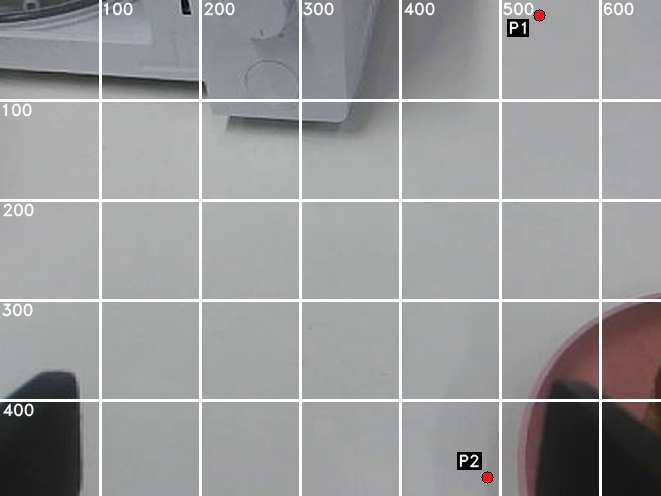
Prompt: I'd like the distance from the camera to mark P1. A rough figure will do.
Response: About 620 millimetres.

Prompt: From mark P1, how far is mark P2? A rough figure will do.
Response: About 381 millimetres.

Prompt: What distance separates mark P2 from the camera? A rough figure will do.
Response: About 377 millimetres.

